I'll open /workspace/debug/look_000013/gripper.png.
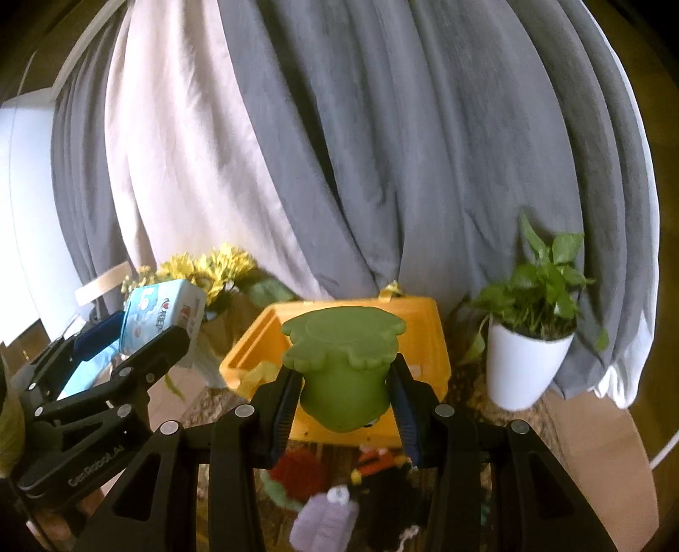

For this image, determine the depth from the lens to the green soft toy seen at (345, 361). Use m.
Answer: 0.101
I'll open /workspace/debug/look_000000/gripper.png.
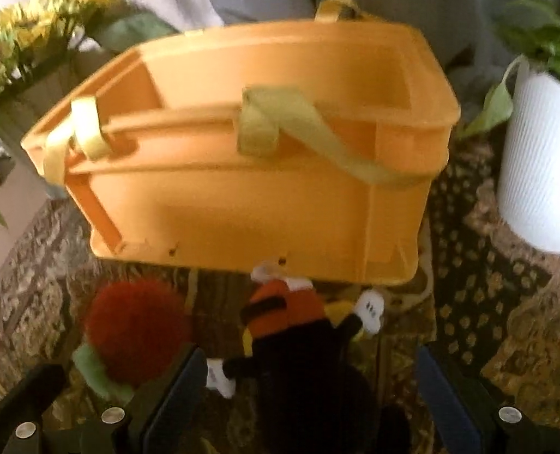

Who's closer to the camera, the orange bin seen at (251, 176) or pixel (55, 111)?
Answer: orange bin seen at (251, 176)
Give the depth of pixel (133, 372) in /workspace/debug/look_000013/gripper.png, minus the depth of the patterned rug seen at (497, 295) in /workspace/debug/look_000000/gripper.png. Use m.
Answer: -0.135
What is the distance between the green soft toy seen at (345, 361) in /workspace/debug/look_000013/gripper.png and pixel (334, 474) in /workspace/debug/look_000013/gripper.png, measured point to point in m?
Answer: 0.293
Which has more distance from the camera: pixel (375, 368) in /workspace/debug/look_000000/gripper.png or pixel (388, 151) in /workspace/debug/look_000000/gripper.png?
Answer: pixel (375, 368) in /workspace/debug/look_000000/gripper.png
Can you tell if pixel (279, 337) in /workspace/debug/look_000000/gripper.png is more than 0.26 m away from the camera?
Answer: Nope.
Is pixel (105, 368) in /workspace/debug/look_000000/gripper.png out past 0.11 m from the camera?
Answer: Yep.
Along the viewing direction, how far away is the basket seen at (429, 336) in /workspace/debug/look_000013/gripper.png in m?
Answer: 0.344
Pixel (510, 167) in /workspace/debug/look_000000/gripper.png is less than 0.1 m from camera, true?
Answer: Nope.
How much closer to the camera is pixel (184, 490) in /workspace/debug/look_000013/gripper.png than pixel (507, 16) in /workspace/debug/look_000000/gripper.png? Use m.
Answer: 0.215
